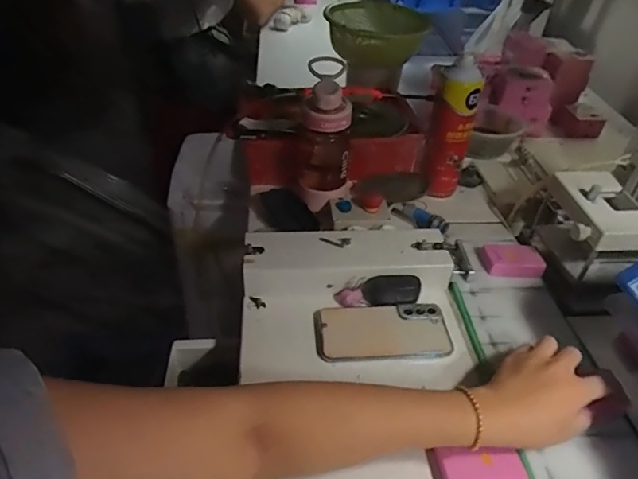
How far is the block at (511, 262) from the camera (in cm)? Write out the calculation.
Edges: (480, 260), (544, 260)
Actual size across the line of sight ≈ 8.4 cm
Apparent size = 544 - 480 = 64 px
Focal length ≈ 480 px
Depth = focal length · actual size / apparent size = 480 · 8.4 / 64 = 63.0 cm
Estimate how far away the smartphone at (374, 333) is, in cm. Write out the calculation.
Edges: (314, 336), (447, 330)
Actual size across the line of sight ≈ 15.2 cm
Apparent size = √((447 - 314)² + (336 - 330)²) = 133 px
Depth = focal length · actual size / apparent size = 480 · 15.2 / 133 = 54.9 cm
